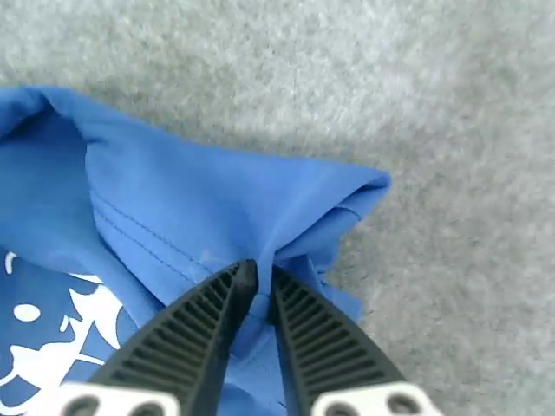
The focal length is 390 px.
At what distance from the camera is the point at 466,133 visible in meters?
0.20

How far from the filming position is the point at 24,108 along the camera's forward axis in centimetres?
15.5

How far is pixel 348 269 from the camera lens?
204 mm

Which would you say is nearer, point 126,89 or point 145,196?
point 145,196

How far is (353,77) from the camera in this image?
193 millimetres

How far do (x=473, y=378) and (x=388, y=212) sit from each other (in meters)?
0.11

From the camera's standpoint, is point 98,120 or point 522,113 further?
point 522,113

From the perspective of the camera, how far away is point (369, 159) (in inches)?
7.81

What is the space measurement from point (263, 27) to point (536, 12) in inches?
5.49

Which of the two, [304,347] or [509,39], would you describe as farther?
[509,39]

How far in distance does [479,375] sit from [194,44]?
229 mm

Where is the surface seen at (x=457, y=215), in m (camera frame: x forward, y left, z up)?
(0.206, -0.090, -0.004)

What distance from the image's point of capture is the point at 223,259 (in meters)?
0.15

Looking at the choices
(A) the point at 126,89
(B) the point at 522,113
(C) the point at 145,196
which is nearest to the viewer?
(C) the point at 145,196

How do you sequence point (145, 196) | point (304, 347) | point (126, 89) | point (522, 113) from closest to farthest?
point (304, 347) < point (145, 196) < point (126, 89) < point (522, 113)

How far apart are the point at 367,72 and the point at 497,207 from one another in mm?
99

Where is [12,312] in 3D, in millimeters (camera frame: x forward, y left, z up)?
(171, 120, -46)

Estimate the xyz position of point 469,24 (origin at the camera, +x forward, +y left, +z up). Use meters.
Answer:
(0.195, -0.091, 0.092)

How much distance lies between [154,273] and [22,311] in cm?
7.0

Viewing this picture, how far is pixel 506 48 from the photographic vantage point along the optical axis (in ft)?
0.65

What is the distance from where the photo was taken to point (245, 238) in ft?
0.49

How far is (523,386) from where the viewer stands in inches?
8.71

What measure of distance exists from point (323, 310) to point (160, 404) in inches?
1.92
